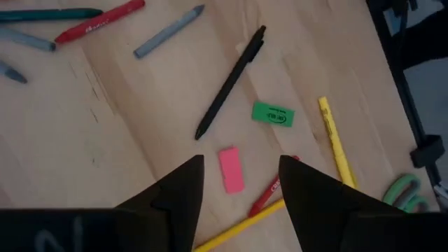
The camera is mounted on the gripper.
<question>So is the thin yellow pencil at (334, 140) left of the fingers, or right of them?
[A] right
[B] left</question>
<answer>[A]</answer>
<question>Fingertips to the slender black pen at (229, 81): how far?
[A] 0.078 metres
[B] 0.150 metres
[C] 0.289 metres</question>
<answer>[B]</answer>
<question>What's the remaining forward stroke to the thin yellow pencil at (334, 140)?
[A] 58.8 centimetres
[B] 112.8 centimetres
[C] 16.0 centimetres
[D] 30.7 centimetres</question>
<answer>[C]</answer>
